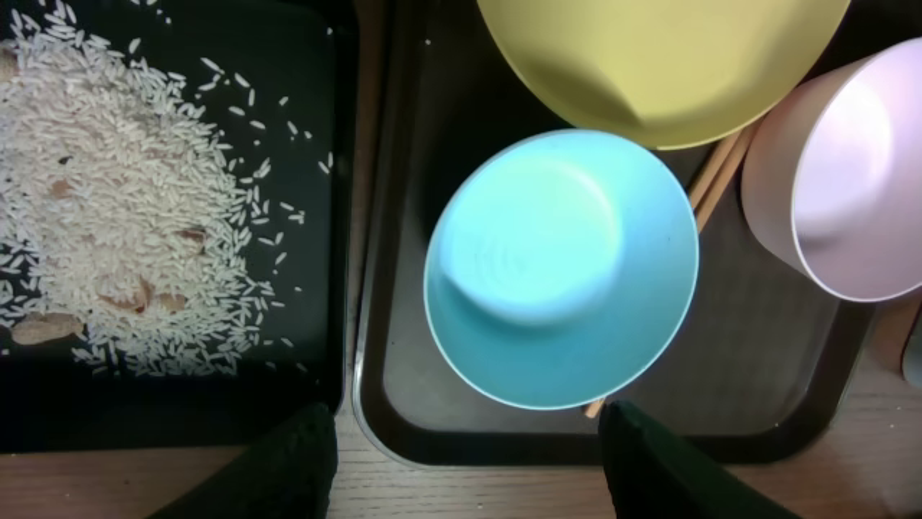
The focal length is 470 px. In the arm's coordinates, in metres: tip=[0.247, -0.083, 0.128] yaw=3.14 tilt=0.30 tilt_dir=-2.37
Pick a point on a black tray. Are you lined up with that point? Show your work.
Black tray: pixel (68, 411)
Spot straight below the gripper: (401, 261)
Offset right in the picture ≈ -0.148 m
Offset up in the picture ≈ -0.060 m
Picture right, in the arm's axes = (cos(yaw), sin(yaw)) = (cos(3.14), sin(3.14)) = (-1.000, 0.002)
Picture up, in the arm's axes = (-sin(yaw), cos(yaw)) = (-0.002, -1.000)
Move = offset right × picture right + offset up × picture up = -0.148 × (-1.000, 0.002) + (-0.060) × (-0.002, -1.000) = (0.148, 0.060) m
Goal = tip + move = (0.247, -0.083) + (0.148, 0.060) = (0.395, -0.023) m
Distance to move = √(0.148² + 0.060²) = 0.160 m
Lined up (within 0.02 m)? 0.160 ≥ 0.02, so no
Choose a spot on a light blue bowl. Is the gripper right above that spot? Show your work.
Light blue bowl: pixel (562, 260)
Spot straight below the gripper: (401, 261)
Offset right in the picture ≈ 0.081 m
Offset up in the picture ≈ -0.002 m
Picture right, in the arm's axes = (cos(yaw), sin(yaw)) = (cos(3.14), sin(3.14)) = (-1.000, 0.002)
Picture up, in the arm's axes = (-sin(yaw), cos(yaw)) = (-0.002, -1.000)
Move = offset right × picture right + offset up × picture up = 0.081 × (-1.000, 0.002) + (-0.002) × (-0.002, -1.000) = (-0.081, 0.002) m
Goal = tip + move = (0.247, -0.083) + (-0.081, 0.002) = (0.166, -0.081) m
Distance to move = √((-0.081)² + 0.002²) = 0.081 m
Lined up (within 0.02 m)? 0.081 ≥ 0.02, so no
